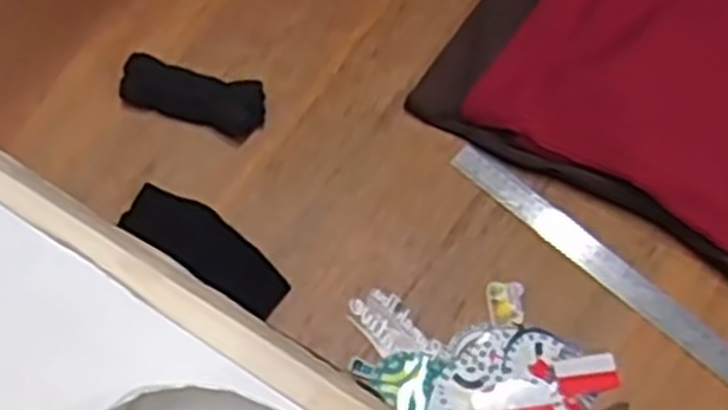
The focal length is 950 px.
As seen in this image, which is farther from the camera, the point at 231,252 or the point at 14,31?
the point at 14,31

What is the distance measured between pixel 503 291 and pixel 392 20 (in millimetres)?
286

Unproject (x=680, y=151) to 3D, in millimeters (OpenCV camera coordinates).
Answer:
(270, -45, 817)

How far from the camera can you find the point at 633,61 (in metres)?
0.836

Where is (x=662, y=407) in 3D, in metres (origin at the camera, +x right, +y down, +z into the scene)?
(0.242, 0.164, 0.761)

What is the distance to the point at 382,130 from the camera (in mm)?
862

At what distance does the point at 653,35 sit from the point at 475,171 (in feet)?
0.650

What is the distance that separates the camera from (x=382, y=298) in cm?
80.1

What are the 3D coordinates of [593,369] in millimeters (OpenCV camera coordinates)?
(188, 135, 774)

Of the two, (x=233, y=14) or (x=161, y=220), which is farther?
(x=233, y=14)

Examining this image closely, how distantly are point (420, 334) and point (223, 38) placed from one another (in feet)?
1.130

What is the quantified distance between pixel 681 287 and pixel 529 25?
0.882 feet

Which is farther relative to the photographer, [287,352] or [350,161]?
[350,161]

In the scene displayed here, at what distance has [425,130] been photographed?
86.7 centimetres

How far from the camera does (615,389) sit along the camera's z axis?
2.518 ft

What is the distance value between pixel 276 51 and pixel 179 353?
0.383 metres

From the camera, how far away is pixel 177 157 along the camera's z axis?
33.57 inches

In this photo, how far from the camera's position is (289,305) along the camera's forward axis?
80.1 cm

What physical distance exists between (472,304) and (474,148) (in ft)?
0.480

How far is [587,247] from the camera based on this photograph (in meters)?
0.821

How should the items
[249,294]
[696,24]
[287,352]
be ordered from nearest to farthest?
[287,352]
[249,294]
[696,24]

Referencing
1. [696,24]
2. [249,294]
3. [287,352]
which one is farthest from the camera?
[696,24]

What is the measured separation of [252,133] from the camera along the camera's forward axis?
865 mm
